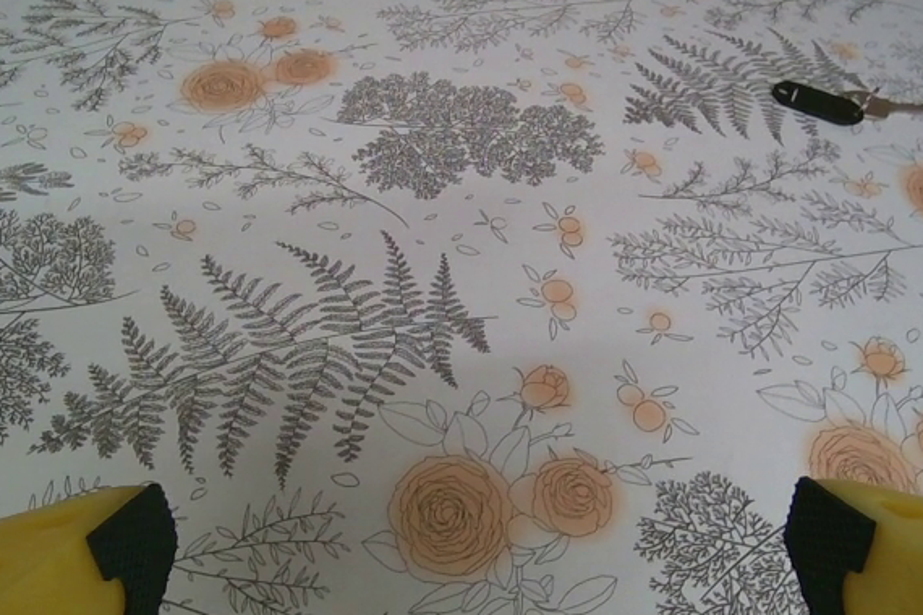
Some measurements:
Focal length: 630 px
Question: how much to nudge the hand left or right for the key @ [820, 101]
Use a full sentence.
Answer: Seen from the wrist camera, the key @ [820, 101] is offset from the fingertips by 19.2 centimeters to the right.

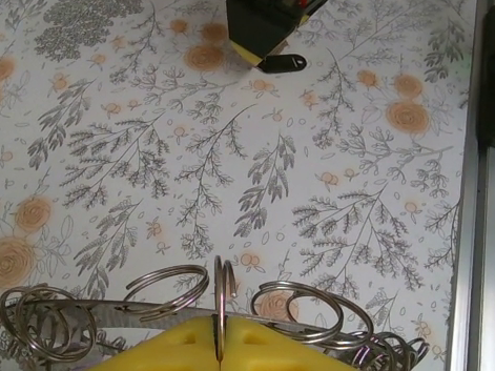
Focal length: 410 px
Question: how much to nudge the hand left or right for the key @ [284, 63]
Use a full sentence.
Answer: Seen from the wrist camera, the key @ [284, 63] is offset from the fingertips by 6.8 centimeters to the right.

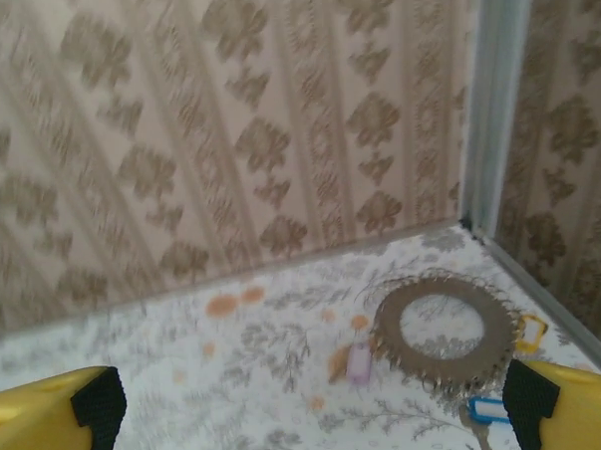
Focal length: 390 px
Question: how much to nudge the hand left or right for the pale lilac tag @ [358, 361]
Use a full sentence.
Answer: Seen from the wrist camera, the pale lilac tag @ [358, 361] is offset from the fingertips by 5.0 centimeters to the right.

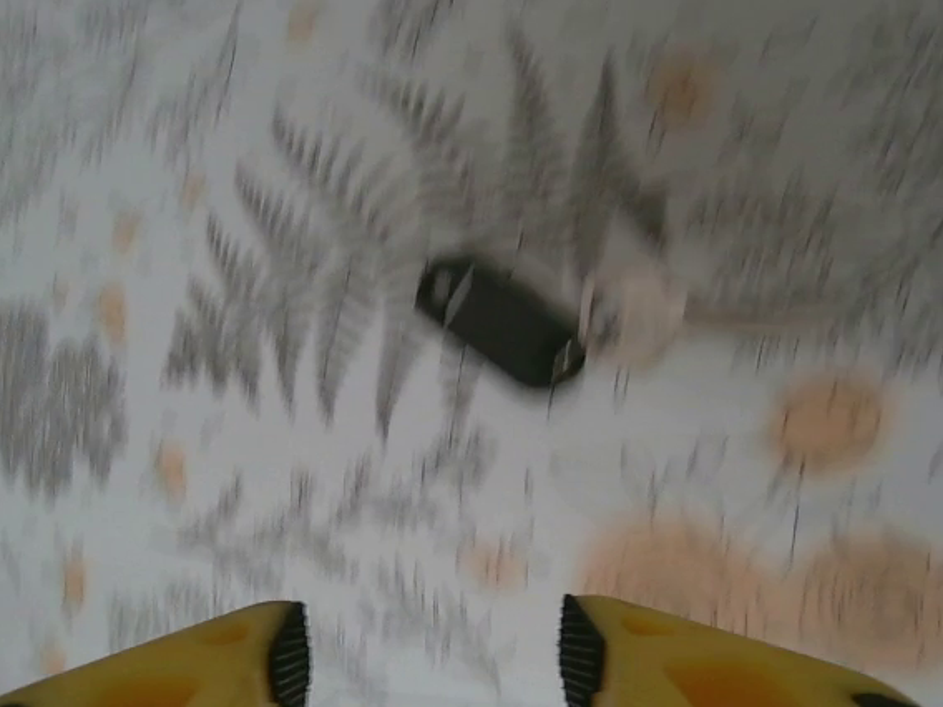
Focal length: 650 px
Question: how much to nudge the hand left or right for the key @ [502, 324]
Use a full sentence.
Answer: Seen from the wrist camera, the key @ [502, 324] is offset from the fingertips by 1.8 centimeters to the right.

